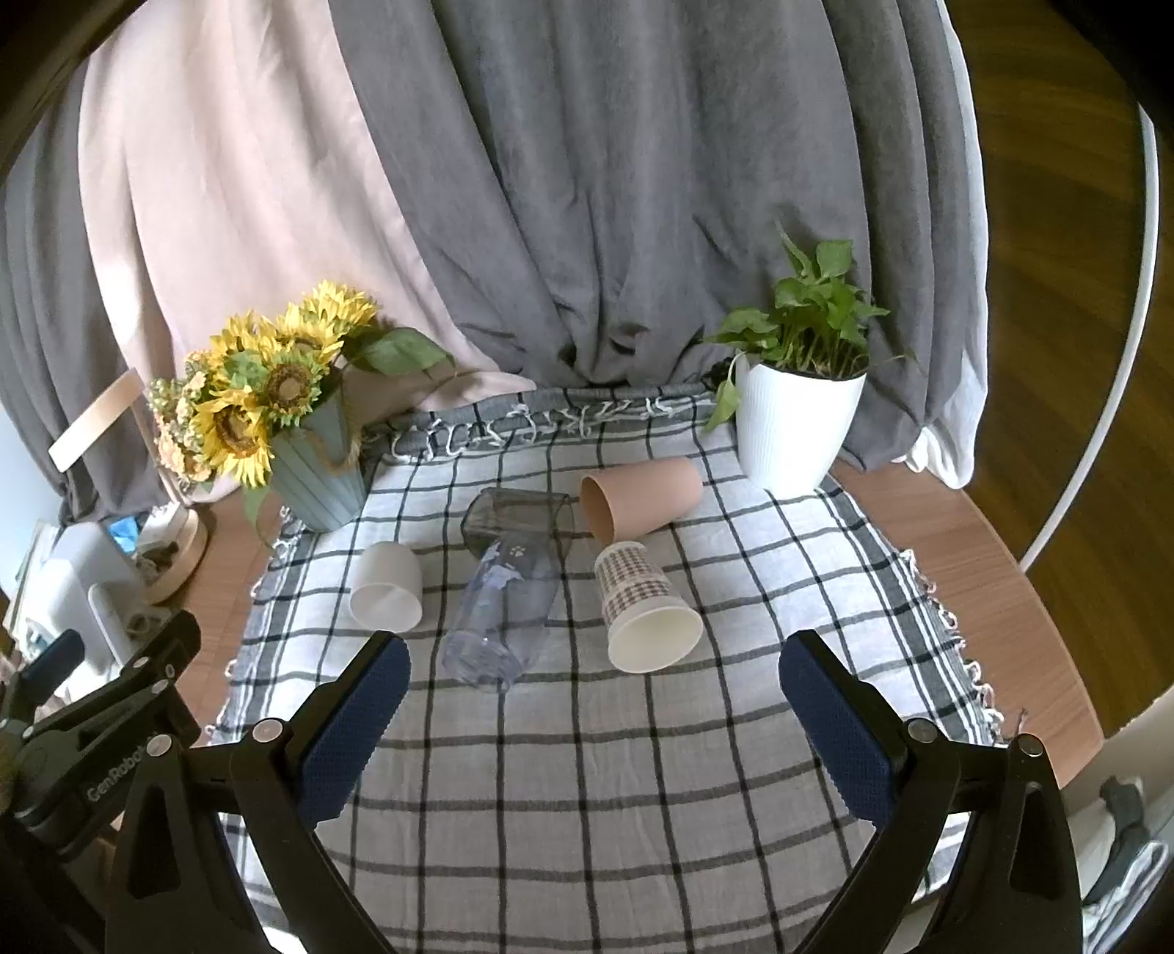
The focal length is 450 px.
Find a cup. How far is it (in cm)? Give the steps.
Position in the image: (654, 627)
Edge pixels: (603, 612), (681, 599)
Size in pixels = √((681 - 603)² + (612 - 599)²) = 79 px
Real size ≈ 5.8 cm
Depth = focal length × real size / size in pixels = 450 × 5.8 / 79 = 33.0 cm
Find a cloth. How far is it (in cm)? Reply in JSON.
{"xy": [596, 806], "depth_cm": 26.1}
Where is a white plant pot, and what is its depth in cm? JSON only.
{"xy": [792, 422], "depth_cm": 40.1}
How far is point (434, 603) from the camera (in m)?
0.402
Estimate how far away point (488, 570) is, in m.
0.340
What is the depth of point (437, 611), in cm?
39.5
